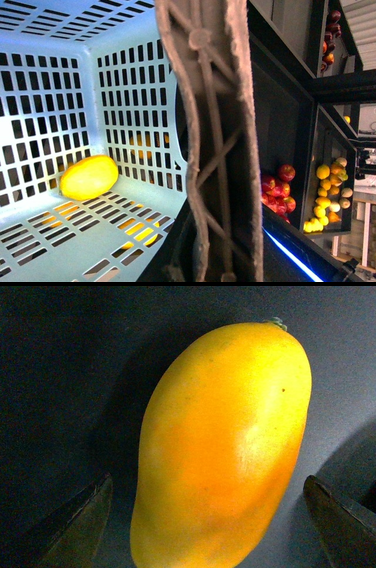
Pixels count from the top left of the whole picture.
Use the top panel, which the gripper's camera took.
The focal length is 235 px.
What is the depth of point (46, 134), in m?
0.287
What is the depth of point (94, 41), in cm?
29.2
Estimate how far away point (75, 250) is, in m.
0.234
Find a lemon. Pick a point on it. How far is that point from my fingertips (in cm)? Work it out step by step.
Where the fingertips would meet: pixel (208, 193), depth ≈ 10.2 cm
Lemon: pixel (88, 177), depth ≈ 30.9 cm
Ahead = object depth − fingertip depth = 30.9 − 10.2 = 20.7 cm
Right of the fingertips ≈ -14.0 cm
Down from the fingertips ≈ 2.2 cm
Straight-line distance = √(ahead² + right² + down²) = √(20.7² + (-14.0)² + 2.2²) = 25.1 cm
